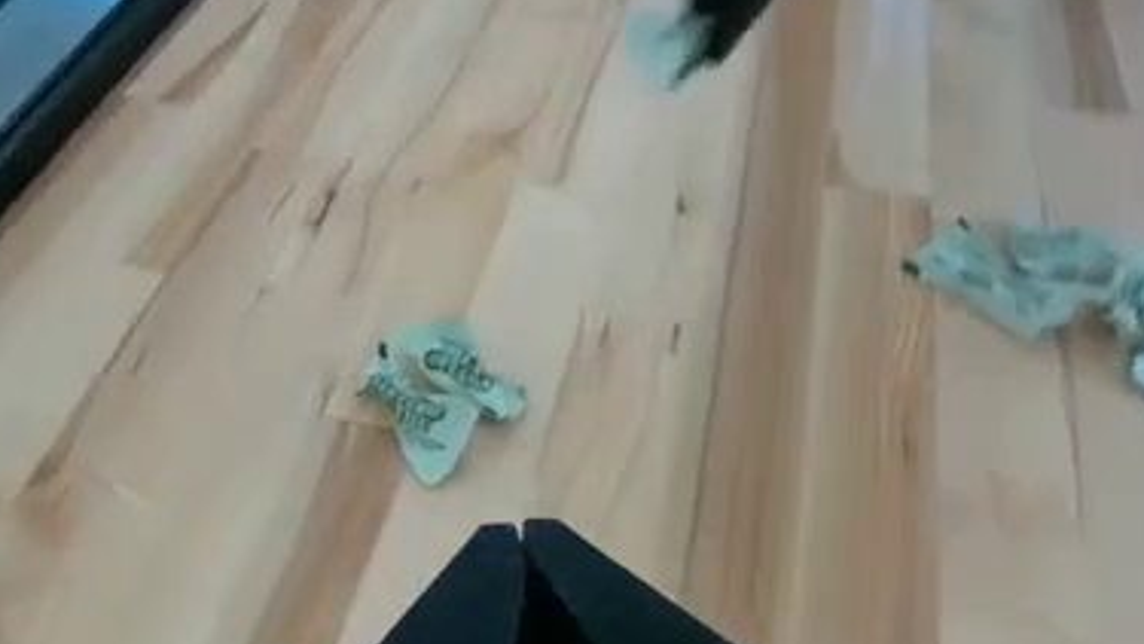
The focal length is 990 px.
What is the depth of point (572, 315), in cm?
39.0
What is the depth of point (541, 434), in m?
0.353
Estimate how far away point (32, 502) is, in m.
0.346
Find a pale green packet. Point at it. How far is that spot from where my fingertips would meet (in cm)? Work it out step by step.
Where the fingertips would meet: pixel (529, 569), depth ≈ 11.0 cm
Pale green packet: pixel (440, 343), depth ≈ 37.3 cm
Ahead = object depth - fingertip depth = 37.3 - 11.0 = 26.3 cm
Right of the fingertips ≈ -0.9 cm
Down from the fingertips ≈ -3.9 cm
Total distance = √(ahead² + right² + down²) = √(26.3² + (-0.9)² + (-3.9)²) = 26.6 cm
